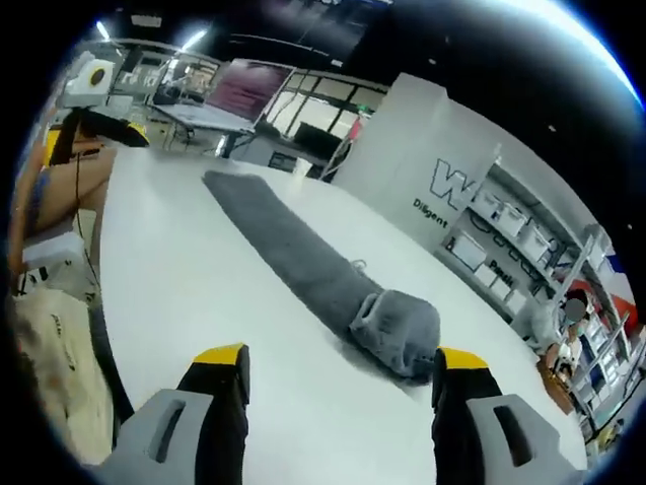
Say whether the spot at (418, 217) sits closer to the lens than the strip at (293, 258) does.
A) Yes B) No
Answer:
B) No
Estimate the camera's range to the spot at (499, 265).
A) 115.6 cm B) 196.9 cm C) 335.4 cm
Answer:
B) 196.9 cm
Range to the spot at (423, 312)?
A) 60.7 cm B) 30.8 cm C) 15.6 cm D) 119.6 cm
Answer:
B) 30.8 cm
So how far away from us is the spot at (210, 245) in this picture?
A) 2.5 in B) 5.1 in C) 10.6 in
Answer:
C) 10.6 in
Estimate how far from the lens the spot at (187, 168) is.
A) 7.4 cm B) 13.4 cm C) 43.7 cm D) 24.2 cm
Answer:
C) 43.7 cm
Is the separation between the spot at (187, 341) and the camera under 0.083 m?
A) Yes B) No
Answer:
B) No
